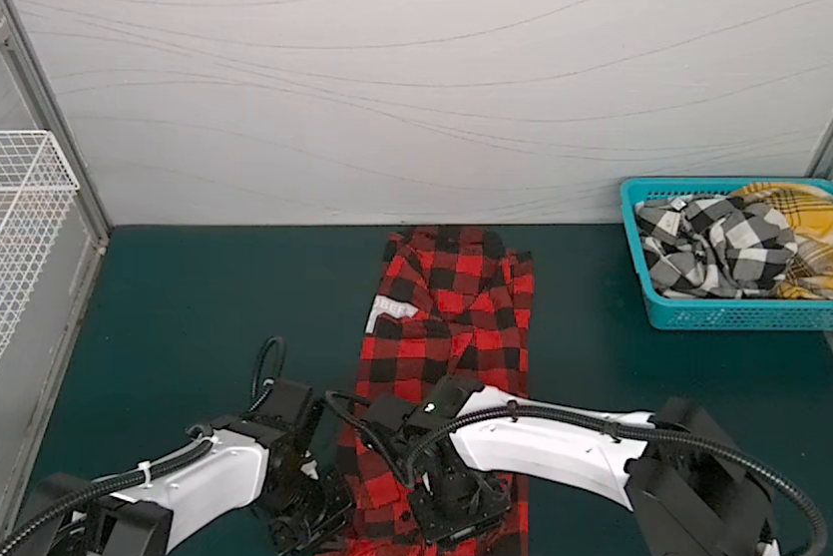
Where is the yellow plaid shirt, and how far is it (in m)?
(830, 259), 1.052 m
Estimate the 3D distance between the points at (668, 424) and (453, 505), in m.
0.297
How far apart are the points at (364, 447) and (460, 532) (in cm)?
14.1
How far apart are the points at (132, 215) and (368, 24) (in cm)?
57.0
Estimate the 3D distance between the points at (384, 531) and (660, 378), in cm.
47.4
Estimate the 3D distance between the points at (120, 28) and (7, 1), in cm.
13.8
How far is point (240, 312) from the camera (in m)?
1.111
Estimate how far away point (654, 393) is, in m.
1.067
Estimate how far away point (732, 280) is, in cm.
107.8
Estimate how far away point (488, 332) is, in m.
1.071
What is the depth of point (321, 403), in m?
0.799
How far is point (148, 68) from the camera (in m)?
1.038
